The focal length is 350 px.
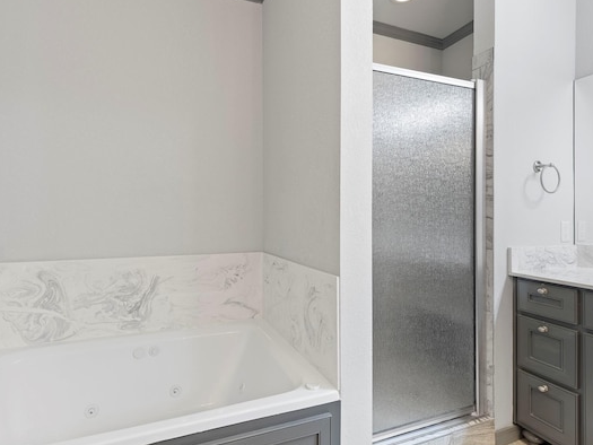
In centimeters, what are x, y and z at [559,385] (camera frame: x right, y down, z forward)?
(135, 84, 183)

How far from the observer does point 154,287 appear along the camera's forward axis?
1.79m

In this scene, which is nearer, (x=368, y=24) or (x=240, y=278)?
(x=368, y=24)

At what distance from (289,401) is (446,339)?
1159 mm

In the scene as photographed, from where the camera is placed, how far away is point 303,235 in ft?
4.97

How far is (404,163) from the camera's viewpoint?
1808 mm

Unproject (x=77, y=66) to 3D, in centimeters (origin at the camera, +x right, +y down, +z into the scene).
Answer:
(-106, -76, 165)

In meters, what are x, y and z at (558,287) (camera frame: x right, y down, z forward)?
(1.34, 0.34, 1.84)

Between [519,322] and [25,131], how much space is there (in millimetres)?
2742

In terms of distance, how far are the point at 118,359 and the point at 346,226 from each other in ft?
4.17

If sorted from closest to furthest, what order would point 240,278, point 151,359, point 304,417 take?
point 304,417 < point 151,359 < point 240,278

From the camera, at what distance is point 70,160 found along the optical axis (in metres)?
1.63

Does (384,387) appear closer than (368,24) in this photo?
No

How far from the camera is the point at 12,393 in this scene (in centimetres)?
139

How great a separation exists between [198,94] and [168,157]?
391mm

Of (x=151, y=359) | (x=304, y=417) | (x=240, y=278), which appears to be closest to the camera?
(x=304, y=417)

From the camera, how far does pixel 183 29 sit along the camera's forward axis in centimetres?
187

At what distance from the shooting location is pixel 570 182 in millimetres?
2241

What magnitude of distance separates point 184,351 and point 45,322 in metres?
0.66

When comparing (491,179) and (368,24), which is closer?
(368,24)

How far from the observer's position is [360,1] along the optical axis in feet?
4.10

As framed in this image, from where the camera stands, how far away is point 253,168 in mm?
2032

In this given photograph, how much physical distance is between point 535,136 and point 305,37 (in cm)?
154
